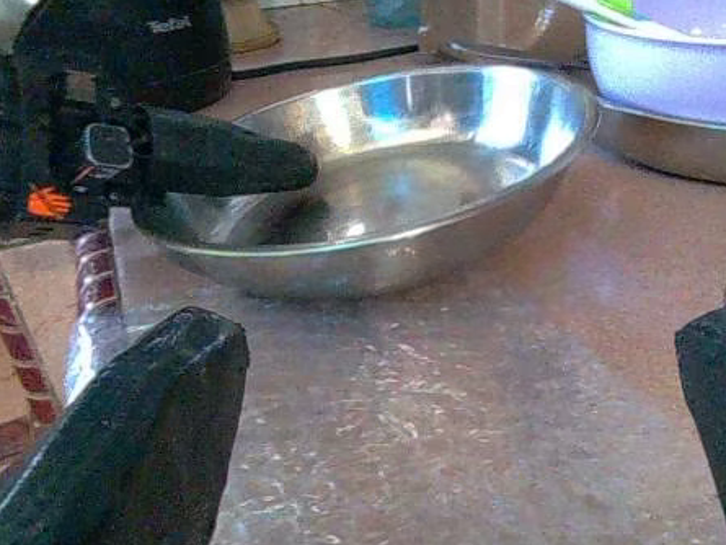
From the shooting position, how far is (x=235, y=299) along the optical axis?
22.5 centimetres

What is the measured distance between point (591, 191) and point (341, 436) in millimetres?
168

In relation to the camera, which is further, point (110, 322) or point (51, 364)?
point (51, 364)

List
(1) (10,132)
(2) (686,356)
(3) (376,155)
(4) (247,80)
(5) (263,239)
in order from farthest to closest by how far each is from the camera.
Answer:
(4) (247,80)
(3) (376,155)
(5) (263,239)
(1) (10,132)
(2) (686,356)

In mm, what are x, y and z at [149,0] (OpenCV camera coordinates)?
(-122, -156, 389)

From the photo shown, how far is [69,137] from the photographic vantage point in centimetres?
21.0

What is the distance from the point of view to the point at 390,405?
0.560 feet

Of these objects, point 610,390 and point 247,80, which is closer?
point 610,390

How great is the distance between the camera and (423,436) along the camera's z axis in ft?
0.522

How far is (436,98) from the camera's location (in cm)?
29.2

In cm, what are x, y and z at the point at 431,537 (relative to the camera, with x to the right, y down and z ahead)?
(1.4, 5.5, 13.3)

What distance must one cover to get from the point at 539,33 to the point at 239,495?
0.365 metres

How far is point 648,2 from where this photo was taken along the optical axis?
32.9cm

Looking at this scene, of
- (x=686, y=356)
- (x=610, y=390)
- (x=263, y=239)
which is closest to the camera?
(x=686, y=356)

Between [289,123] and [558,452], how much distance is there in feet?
0.655

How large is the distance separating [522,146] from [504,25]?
0.186m

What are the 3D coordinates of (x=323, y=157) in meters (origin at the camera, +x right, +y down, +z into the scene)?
(-0.017, -0.052, 0.297)

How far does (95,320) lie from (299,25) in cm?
55.1

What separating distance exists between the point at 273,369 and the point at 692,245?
15.4 centimetres

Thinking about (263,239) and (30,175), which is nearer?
(30,175)

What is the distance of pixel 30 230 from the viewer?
22.1 cm

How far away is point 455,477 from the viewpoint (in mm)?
146

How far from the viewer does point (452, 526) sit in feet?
0.441
